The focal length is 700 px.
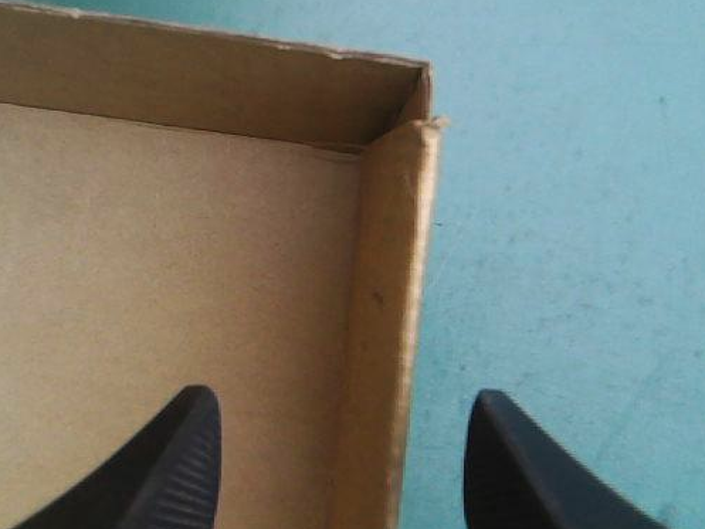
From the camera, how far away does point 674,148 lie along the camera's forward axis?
0.808ft

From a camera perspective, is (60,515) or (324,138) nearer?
(60,515)

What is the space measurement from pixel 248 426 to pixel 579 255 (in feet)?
0.42

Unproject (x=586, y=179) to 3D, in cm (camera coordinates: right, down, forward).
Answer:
(8.1, -2.9, 24.4)

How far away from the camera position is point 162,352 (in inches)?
9.19

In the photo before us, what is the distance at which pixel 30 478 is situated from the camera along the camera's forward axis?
0.23 meters

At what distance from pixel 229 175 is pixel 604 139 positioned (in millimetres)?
129

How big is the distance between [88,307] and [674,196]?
202 millimetres

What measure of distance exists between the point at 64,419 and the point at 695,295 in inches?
8.57

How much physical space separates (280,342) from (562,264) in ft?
0.33

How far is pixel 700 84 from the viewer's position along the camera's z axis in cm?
24.7

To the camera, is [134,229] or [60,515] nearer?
[60,515]

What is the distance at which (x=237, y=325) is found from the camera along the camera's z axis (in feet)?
0.77

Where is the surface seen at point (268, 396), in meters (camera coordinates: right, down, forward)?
(-0.028, 0.044, 0.236)

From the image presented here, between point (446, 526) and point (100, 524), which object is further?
point (446, 526)

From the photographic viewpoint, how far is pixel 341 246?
0.24 metres

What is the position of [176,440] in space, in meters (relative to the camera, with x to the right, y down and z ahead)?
(-0.024, 0.024, 0.097)

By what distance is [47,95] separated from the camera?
0.682 feet

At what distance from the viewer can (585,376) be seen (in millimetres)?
245

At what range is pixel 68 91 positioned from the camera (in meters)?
0.20

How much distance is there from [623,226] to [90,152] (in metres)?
0.18
